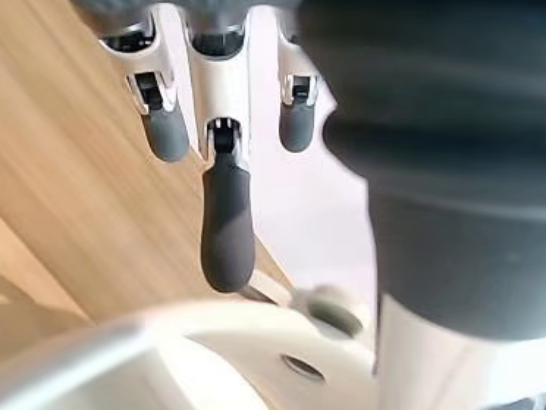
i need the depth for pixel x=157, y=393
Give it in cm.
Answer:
13.6 cm
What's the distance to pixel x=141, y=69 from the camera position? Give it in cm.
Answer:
12.7 cm
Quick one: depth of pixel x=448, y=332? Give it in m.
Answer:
0.060 m
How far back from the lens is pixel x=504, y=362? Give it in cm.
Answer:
5.9 cm
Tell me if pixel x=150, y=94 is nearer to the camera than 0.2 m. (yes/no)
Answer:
yes
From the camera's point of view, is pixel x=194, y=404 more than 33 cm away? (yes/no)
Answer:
no
